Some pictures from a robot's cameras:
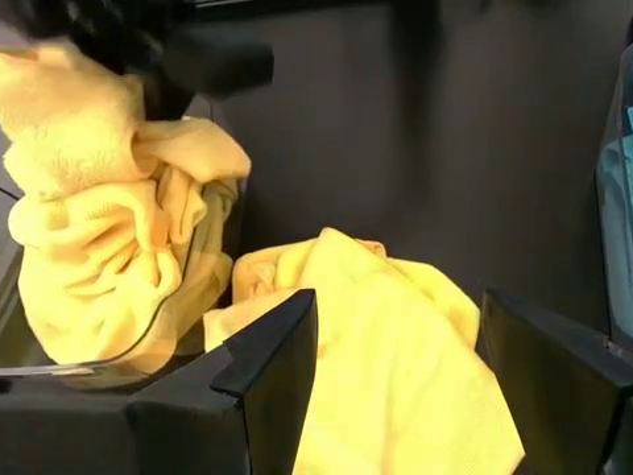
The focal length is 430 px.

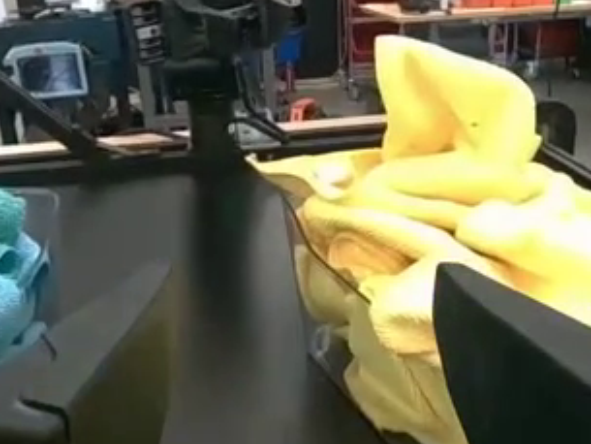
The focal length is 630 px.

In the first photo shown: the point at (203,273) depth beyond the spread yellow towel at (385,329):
6.5 cm.
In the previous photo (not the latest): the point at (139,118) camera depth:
29.8 cm.
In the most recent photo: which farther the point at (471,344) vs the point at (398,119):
The point at (398,119).
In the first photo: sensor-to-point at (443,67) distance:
46.3 cm.
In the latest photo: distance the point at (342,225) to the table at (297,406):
11.1 cm.
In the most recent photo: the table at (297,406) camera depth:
36.4 cm.
